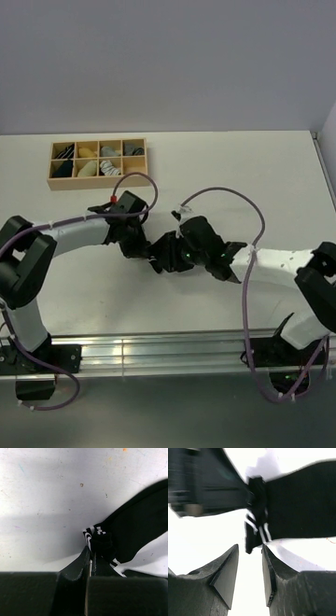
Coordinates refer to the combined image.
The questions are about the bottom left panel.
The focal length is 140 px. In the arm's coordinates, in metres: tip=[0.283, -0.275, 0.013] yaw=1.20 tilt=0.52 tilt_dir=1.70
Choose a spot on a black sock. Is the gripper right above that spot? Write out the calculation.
Black sock: at (144, 525)
Where the gripper would land: (90, 545)
Gap right in the image ≈ 0.063 m
Gap up in the image ≈ 0.016 m
Image right, in the arm's axes = (cos(yaw), sin(yaw)) = (cos(1.20), sin(1.20)) = (0.362, 0.932)
Image up, in the arm's axes = (-sin(yaw), cos(yaw)) = (-0.932, 0.362)
Move = gap right · image right + gap up · image up = 0.063 · (0.362, 0.932) + 0.016 · (-0.932, 0.362) = (0.008, 0.065) m
Target = tip + move = (0.283, -0.275) + (0.008, 0.065) = (0.291, -0.210) m
Length of the move = √(0.008² + 0.065²) = 0.065 m
Lined up (within 0.02 m)? 0.065 ≥ 0.02, so no
